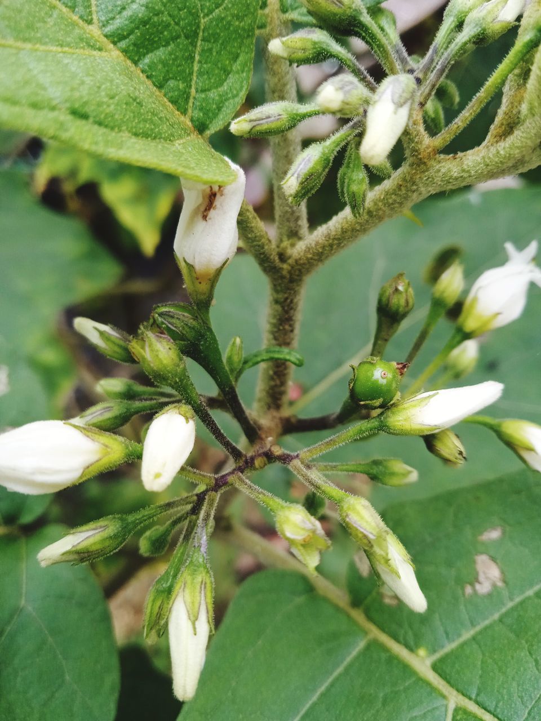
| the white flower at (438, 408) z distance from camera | 11 cm |
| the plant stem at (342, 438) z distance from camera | 11 cm |
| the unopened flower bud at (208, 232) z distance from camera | 10 cm |
